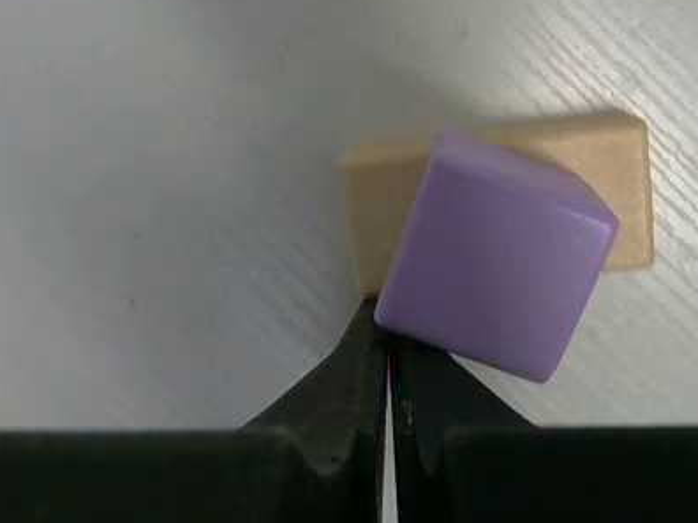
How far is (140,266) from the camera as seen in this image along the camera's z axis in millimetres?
161

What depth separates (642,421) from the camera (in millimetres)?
156

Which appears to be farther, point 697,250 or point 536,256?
point 697,250

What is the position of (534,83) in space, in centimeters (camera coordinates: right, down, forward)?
(3.8, -3.6, 13.6)

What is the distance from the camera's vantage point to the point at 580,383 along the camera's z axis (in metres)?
0.155

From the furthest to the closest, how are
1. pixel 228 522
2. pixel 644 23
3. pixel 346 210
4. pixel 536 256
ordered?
pixel 346 210 > pixel 644 23 > pixel 536 256 > pixel 228 522

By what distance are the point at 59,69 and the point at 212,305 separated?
0.061 m

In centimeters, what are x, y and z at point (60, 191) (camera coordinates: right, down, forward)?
(-6.4, -1.6, 15.8)

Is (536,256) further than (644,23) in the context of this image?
No

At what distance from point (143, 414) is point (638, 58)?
0.453 feet

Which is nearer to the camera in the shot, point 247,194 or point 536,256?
point 536,256

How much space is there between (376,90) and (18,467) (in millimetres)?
117

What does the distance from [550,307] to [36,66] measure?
118 millimetres

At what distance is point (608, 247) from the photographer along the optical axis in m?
0.103

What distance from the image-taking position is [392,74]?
14.0 centimetres

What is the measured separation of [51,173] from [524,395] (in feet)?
0.384

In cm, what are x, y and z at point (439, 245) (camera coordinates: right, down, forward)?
(1.4, -0.3, 10.7)

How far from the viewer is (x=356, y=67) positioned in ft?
0.460

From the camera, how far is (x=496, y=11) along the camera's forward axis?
5.23 inches

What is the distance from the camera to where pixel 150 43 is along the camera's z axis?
0.145m

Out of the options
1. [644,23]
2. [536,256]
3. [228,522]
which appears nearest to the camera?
[228,522]

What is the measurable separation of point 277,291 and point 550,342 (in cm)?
6.9

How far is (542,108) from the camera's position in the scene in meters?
0.137
